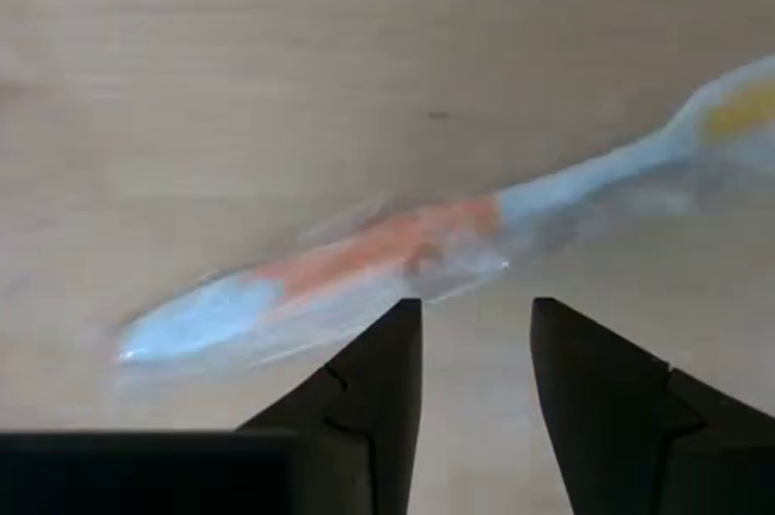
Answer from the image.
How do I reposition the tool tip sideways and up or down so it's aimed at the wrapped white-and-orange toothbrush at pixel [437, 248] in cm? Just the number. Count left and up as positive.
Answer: +0.7, +0.8
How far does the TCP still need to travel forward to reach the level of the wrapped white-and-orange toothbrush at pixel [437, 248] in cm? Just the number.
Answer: 1.8
